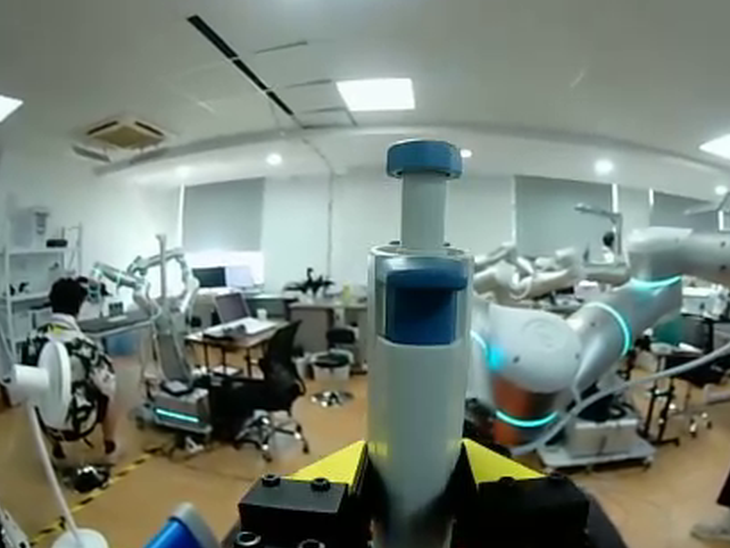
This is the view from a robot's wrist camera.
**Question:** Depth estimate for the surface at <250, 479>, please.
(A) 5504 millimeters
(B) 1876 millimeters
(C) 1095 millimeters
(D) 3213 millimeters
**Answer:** (B) 1876 millimeters

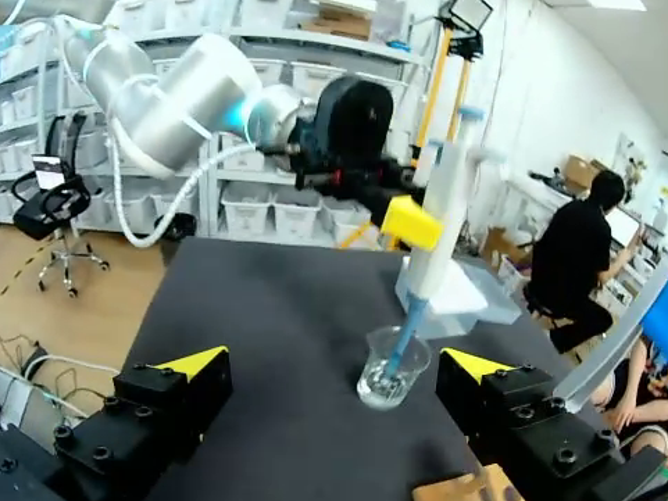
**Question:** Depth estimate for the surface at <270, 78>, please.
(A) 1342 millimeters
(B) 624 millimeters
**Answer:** (A) 1342 millimeters

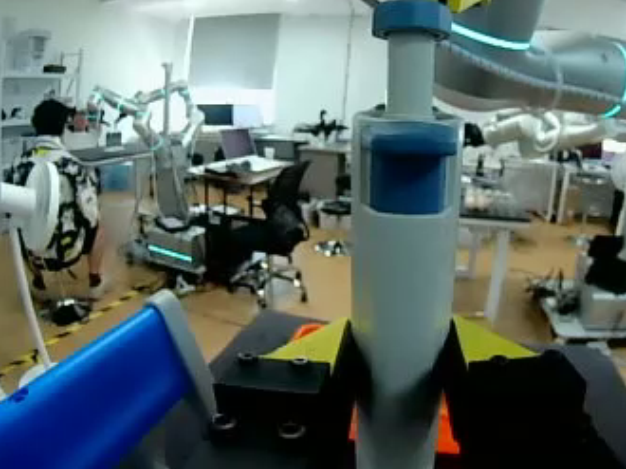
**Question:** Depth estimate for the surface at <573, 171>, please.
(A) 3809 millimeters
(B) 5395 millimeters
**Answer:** (A) 3809 millimeters

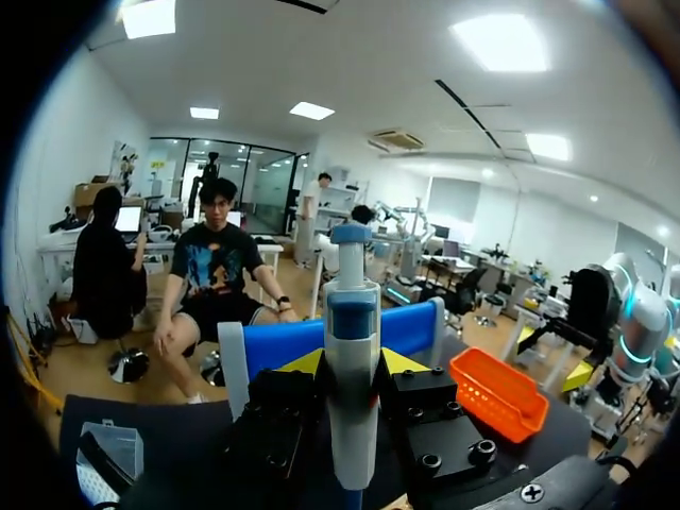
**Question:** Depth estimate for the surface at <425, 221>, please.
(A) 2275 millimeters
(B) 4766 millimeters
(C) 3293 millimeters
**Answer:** (C) 3293 millimeters

